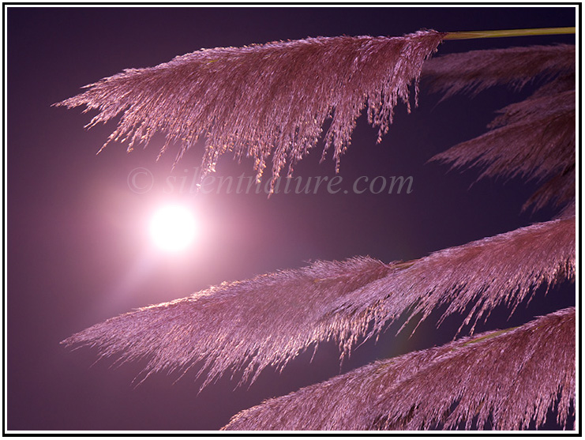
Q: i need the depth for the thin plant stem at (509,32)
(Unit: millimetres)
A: ~797 mm
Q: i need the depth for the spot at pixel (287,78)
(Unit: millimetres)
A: ~747 mm
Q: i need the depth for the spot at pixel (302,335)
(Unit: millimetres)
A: ~860 mm
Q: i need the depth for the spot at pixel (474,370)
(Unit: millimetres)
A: ~754 mm
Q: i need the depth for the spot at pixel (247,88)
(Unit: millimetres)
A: ~747 mm
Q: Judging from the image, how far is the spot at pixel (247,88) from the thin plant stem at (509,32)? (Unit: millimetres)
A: ~334 mm
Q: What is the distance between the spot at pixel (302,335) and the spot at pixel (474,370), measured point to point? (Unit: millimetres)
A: ~227 mm
